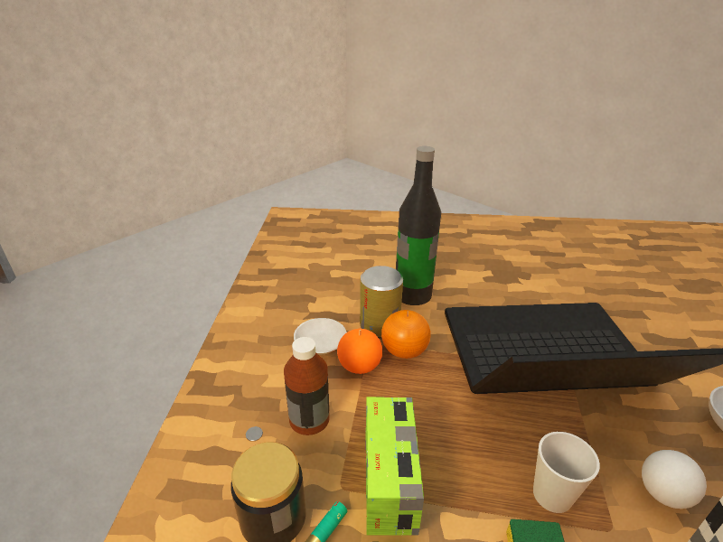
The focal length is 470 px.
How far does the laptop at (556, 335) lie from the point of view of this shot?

about 82.9 cm

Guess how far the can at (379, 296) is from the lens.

about 78.6 cm

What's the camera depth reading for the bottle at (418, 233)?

about 83.0 cm

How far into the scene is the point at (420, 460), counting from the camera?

about 63.4 cm

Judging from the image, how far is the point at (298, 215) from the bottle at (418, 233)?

about 49.3 cm

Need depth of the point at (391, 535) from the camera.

about 55.0 cm

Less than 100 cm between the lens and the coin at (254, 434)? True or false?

true

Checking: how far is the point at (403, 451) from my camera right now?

about 55.5 cm

